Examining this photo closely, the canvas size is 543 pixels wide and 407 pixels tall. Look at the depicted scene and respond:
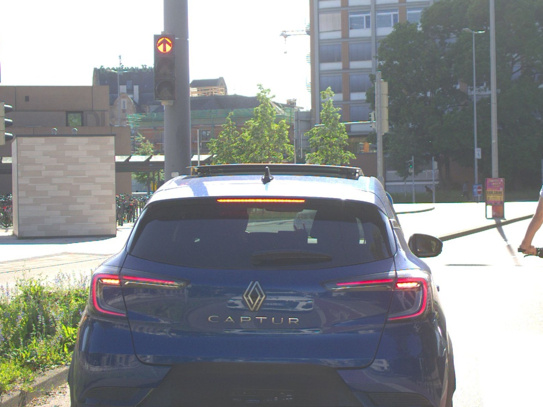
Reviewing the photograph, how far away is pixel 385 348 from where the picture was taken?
4.96 metres

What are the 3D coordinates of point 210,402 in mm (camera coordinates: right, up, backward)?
(-268, -870, -5114)

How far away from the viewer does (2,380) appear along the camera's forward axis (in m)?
7.67

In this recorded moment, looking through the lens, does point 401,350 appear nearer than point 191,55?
Yes

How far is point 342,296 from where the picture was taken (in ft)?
16.2

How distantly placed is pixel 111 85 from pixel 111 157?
38437 mm

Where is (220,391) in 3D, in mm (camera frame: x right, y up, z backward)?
(-222, -806, -5018)

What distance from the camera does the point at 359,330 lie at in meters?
4.97

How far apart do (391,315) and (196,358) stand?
851 millimetres

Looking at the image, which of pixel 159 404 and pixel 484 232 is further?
pixel 484 232

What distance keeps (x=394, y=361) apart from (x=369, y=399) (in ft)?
0.63

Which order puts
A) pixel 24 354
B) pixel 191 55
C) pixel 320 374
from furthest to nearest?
pixel 191 55
pixel 24 354
pixel 320 374

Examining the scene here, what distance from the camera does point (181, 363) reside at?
4.99 meters

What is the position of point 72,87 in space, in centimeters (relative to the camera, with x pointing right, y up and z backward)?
(-1197, 691, -6966)

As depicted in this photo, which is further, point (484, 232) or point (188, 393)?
point (484, 232)

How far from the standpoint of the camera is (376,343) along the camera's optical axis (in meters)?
4.96

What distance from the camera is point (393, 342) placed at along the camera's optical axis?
5.00 m

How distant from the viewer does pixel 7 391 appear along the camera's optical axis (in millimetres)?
7643

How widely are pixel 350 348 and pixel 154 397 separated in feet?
2.83

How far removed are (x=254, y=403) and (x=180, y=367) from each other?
0.37m

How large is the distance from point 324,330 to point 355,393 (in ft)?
0.96

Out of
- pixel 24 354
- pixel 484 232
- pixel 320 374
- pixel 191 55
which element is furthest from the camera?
pixel 484 232

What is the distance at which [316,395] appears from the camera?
4.96m
